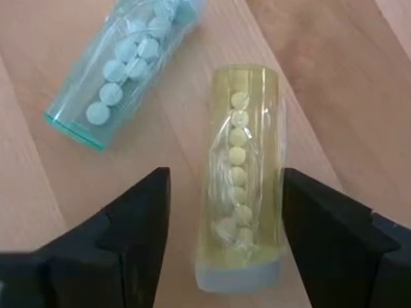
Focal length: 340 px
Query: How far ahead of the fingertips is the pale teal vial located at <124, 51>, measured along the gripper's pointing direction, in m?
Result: 0.010 m
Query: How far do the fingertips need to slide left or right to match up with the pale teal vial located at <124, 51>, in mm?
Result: left by 33 mm
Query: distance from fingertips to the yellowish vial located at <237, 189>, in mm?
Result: 4 mm
